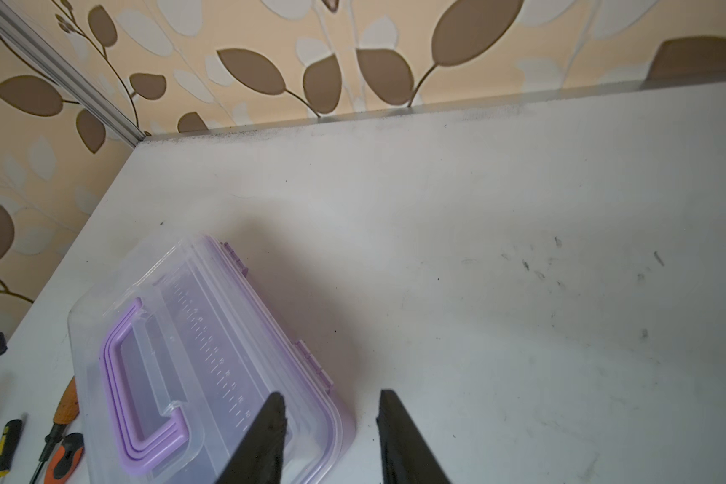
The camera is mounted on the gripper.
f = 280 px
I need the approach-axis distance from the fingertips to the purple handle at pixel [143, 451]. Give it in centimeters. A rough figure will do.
The purple handle at pixel [143, 451] is 5 cm ahead.
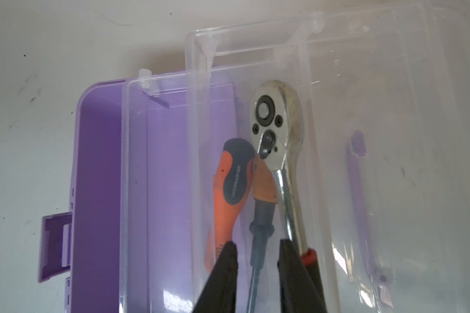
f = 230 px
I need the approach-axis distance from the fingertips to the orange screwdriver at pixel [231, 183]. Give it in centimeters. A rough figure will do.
The orange screwdriver at pixel [231, 183] is 6 cm ahead.
